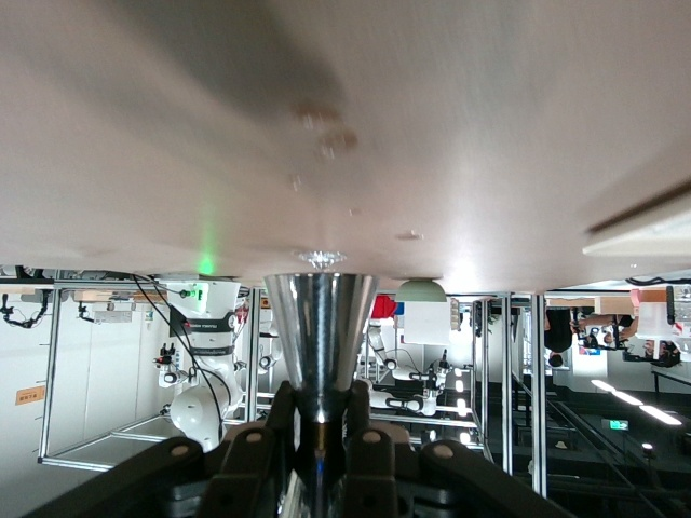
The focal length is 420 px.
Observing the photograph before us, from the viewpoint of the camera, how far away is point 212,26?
9.6 cm

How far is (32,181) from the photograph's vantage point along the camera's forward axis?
9.07 inches

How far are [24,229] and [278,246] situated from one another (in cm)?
24.3

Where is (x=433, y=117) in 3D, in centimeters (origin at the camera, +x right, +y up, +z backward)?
(2.8, 4.9, -14.0)

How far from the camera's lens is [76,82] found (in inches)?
4.82

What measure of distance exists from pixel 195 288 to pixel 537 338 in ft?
4.043

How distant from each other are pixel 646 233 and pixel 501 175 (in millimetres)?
125

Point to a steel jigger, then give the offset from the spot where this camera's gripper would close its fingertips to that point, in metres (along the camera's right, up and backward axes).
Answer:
(321,337), offset (0.002, 0.039, 0.034)

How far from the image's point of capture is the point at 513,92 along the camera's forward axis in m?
0.123

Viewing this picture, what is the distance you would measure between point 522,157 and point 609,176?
0.183 ft

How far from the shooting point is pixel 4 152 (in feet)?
0.601

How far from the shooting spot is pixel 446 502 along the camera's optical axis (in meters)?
0.105

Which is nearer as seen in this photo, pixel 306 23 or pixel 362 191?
pixel 306 23

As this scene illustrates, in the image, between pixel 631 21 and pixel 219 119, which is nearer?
pixel 631 21

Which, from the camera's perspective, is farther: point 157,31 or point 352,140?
point 352,140

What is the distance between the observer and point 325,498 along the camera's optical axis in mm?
132

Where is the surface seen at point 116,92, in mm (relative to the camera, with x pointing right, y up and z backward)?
(-72, 53, -128)

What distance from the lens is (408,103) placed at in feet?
0.431
